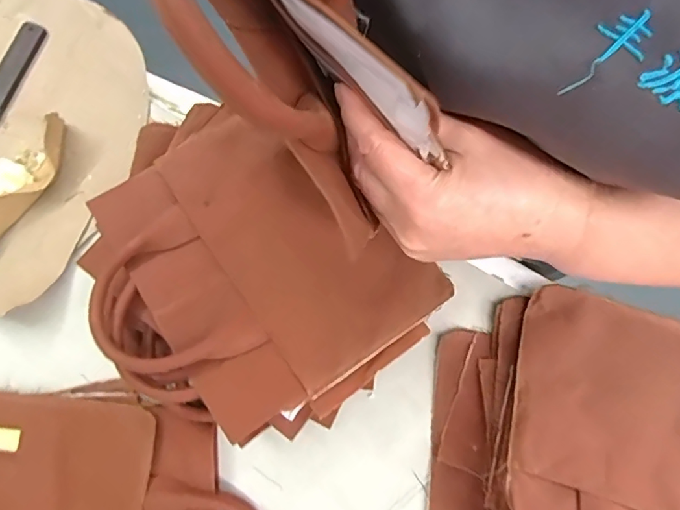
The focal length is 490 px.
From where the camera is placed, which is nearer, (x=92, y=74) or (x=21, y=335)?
(x=21, y=335)

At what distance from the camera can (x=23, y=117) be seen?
1.525ft

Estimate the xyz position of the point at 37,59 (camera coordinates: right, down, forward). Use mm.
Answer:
(-308, -199, 479)

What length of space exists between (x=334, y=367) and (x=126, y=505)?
0.647 ft

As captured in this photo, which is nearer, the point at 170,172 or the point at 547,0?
the point at 547,0

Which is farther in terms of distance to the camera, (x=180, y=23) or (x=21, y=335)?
(x=21, y=335)

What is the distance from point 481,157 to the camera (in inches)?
9.50

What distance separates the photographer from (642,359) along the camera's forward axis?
0.420 m

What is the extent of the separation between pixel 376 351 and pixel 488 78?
226mm

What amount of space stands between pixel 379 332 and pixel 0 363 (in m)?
0.334

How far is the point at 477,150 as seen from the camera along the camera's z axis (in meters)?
0.244

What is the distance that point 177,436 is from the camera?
0.386 metres

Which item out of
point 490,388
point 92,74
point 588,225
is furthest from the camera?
point 92,74

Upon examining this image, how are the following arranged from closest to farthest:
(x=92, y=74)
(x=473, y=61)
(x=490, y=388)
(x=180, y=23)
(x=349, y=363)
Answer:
(x=180, y=23) < (x=473, y=61) < (x=349, y=363) < (x=490, y=388) < (x=92, y=74)

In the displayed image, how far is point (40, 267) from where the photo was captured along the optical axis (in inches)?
16.72

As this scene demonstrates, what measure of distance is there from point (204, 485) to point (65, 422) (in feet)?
0.421

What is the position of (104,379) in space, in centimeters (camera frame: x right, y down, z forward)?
(-21.0, 11.1, 42.3)

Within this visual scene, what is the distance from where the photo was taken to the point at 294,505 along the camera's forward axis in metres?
0.404

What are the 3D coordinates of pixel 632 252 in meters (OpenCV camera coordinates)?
(0.141, -0.001, 0.250)

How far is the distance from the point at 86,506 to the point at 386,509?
0.240 m

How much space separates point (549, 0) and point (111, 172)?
40.8 centimetres

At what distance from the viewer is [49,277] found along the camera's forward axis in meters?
0.420

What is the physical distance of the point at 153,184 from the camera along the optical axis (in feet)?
1.389
